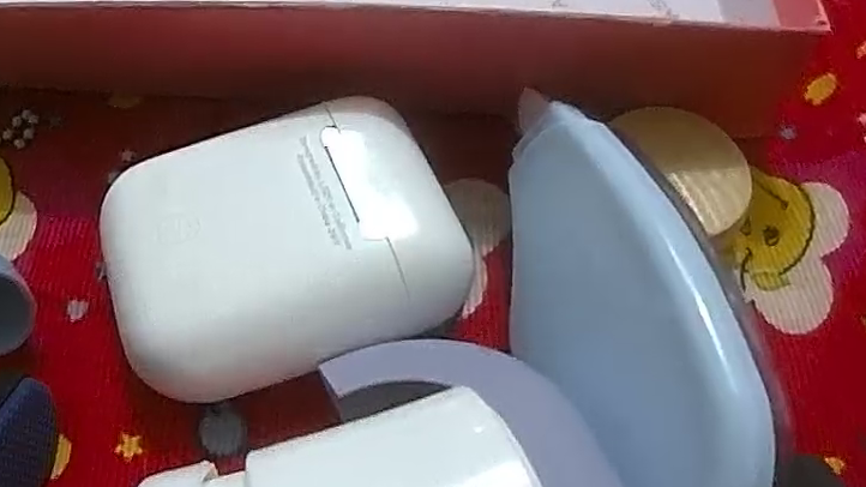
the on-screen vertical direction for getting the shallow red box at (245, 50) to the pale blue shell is down
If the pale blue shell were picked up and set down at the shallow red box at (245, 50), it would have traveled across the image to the left.
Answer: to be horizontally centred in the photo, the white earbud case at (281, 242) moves right.
